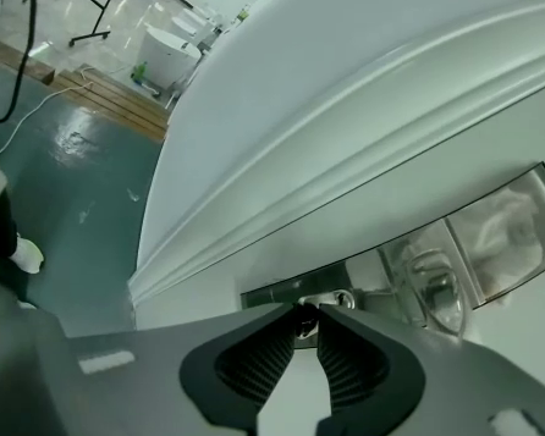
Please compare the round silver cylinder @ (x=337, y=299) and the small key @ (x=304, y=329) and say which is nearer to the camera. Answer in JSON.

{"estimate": "small key"}

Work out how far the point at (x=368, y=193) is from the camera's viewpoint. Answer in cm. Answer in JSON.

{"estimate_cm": 14.5}

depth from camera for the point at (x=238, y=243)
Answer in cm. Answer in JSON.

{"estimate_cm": 25.5}

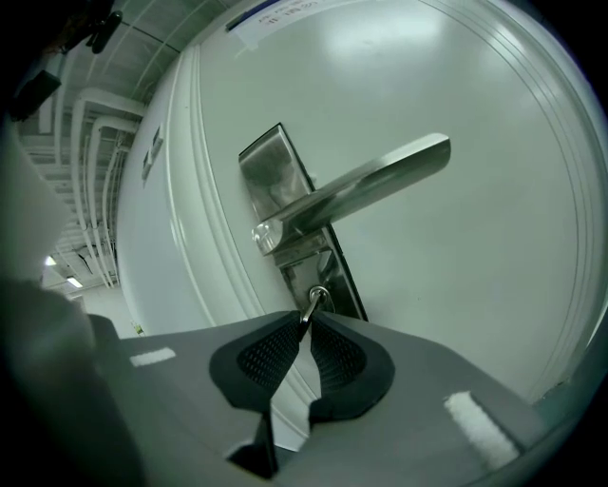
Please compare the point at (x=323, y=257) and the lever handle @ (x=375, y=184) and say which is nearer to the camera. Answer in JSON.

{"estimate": "lever handle @ (x=375, y=184)"}

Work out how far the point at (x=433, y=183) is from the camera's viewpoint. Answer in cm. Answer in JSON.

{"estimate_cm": 9.7}

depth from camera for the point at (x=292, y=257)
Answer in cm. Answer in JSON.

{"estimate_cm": 14.1}

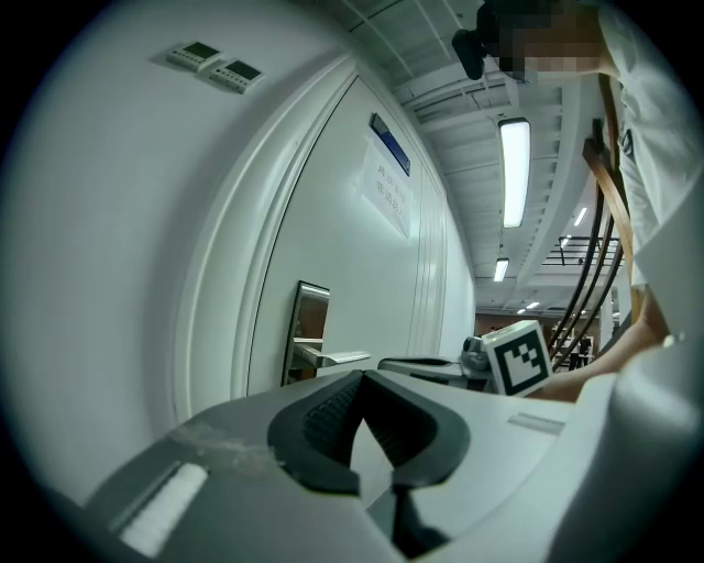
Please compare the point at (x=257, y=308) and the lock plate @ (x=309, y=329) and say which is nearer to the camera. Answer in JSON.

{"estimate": "point at (x=257, y=308)"}

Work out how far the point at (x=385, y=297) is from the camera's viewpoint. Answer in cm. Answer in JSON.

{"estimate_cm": 50.1}

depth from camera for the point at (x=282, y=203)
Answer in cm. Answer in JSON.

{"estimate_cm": 25.5}

